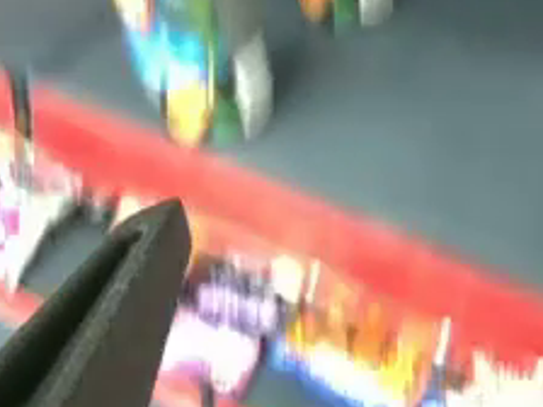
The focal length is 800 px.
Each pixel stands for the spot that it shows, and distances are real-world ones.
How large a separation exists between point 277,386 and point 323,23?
0.426m

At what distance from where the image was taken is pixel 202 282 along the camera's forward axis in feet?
2.933

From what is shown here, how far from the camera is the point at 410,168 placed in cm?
40.9

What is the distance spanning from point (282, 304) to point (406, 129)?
0.450m

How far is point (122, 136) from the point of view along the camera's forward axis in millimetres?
465

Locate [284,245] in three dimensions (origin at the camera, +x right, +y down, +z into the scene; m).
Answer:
(0.009, 0.022, 0.420)

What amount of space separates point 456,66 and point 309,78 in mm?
84

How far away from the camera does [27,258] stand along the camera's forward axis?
0.976 m

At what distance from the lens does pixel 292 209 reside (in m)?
0.408

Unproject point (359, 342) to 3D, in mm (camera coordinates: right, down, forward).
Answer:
(89, 139, 789)

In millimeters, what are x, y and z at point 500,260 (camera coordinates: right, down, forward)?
(107, 27, 362)

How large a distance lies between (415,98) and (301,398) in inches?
17.12

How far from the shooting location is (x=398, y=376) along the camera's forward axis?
76.0 cm

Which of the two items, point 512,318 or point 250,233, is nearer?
point 512,318

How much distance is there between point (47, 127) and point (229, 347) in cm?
39.8

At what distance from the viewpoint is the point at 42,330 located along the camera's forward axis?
10.0cm

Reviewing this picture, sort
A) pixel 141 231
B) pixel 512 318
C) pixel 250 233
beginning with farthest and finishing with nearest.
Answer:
pixel 250 233
pixel 512 318
pixel 141 231

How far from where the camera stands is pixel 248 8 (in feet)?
1.324

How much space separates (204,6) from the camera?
14.87 inches

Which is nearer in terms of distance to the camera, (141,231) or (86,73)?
(141,231)

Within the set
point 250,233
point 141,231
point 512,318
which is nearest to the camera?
point 141,231
